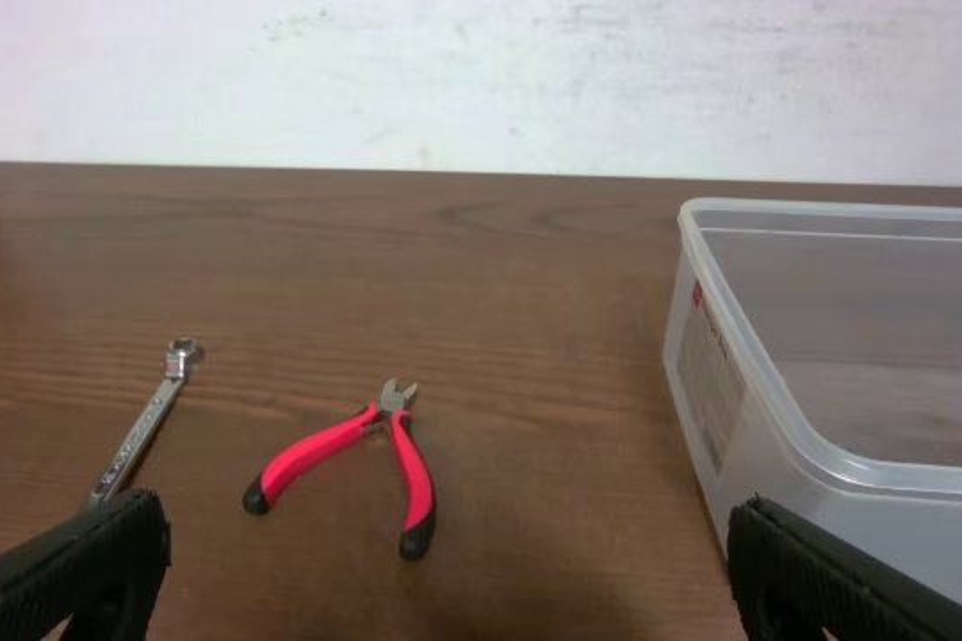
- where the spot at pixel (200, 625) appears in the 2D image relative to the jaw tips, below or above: below
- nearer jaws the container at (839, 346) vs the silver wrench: the silver wrench
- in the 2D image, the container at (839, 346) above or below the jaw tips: above
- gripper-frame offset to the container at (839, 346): 23.6 cm to the right, 9.4 cm down, 23.5 cm forward
